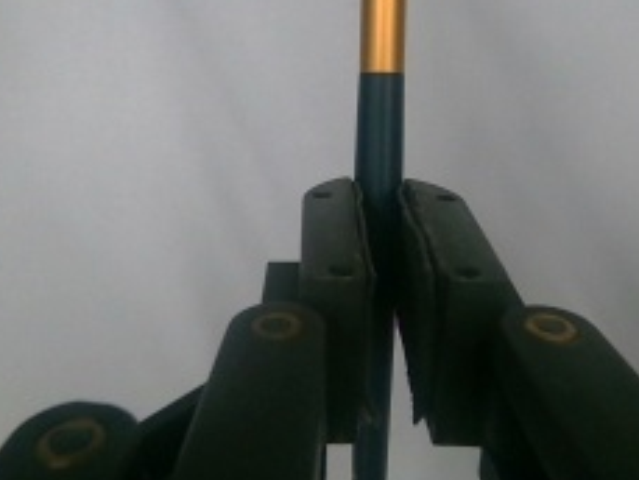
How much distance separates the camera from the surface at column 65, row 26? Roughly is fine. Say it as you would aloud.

Eighteen centimetres

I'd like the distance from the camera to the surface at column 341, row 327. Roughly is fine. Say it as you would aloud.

Eight centimetres

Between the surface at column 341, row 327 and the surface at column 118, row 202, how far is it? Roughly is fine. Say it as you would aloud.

Twelve centimetres

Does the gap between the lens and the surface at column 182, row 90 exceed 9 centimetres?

Yes

